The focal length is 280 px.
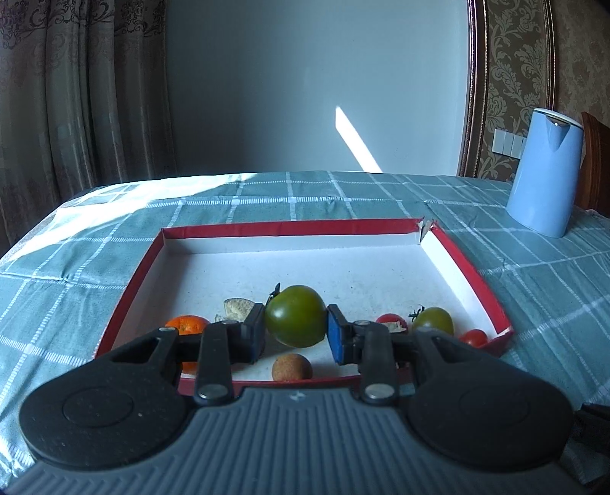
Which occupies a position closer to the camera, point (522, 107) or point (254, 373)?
point (254, 373)

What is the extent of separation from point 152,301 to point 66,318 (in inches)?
4.07

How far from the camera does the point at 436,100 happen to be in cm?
86.9

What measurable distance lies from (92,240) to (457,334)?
0.463 meters

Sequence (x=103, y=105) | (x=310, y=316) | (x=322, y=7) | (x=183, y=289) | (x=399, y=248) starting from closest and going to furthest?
(x=310, y=316) → (x=183, y=289) → (x=399, y=248) → (x=103, y=105) → (x=322, y=7)

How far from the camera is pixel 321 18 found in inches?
32.17

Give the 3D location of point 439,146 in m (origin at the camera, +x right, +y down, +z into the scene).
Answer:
(0.543, -0.364, 0.953)

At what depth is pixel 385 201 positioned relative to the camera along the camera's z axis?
0.454 metres

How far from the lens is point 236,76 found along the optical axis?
0.982 meters

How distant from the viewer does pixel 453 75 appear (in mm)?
803

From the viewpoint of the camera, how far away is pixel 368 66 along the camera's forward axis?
87.5 cm

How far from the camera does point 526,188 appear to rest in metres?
0.399

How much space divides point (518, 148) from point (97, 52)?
1.515 m

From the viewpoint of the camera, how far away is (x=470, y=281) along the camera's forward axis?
24.1 centimetres

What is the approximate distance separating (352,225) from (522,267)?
0.244 m

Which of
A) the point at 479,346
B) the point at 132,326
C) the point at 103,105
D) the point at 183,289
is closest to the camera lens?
the point at 479,346

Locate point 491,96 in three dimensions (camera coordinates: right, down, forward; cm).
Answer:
(68.3, -50.9, 73.0)

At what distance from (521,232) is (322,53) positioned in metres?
0.897

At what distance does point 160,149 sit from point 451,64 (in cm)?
125.0

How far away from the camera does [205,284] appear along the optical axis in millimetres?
266

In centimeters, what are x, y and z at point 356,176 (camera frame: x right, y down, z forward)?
(12.4, -13.8, 58.4)

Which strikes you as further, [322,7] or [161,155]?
[161,155]

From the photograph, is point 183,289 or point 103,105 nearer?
point 183,289
